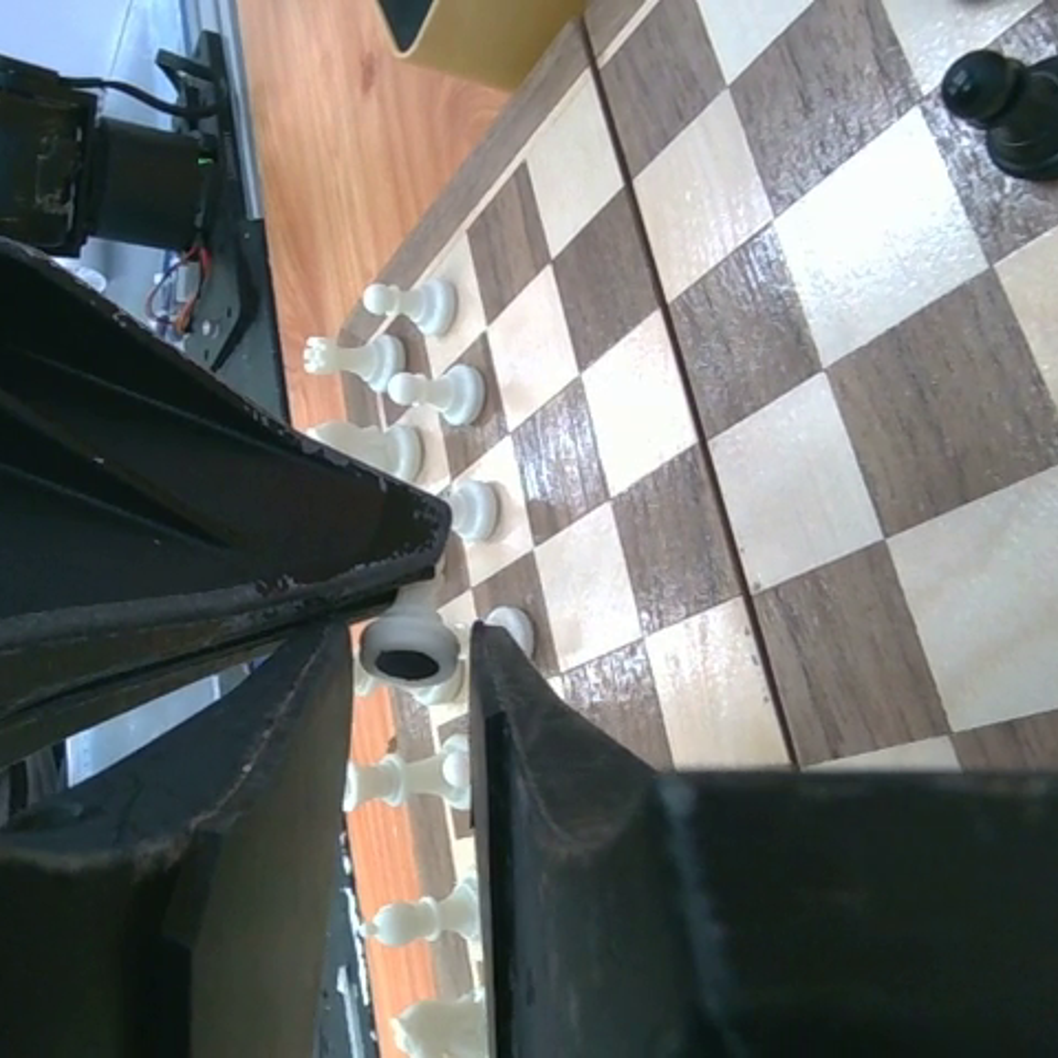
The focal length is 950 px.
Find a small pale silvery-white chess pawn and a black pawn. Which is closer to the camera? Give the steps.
Small pale silvery-white chess pawn: at (353, 362), depth ≈ 28.5 cm
Black pawn: at (1048, 104), depth ≈ 12.0 cm
Depths: 12.0 < 28.5
Closer: black pawn
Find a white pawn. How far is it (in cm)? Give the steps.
Pixel: (424, 303)
Endpoints: (366, 308), (455, 308)
Span in pixels = 455 - 366 = 89 px
Physical span ≈ 2.4 cm
Depth = focal length · physical span / span in pixels = 950 · 2.4 / 89 = 25.6 cm
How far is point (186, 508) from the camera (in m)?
0.135
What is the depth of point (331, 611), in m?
0.145
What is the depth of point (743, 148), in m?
0.175
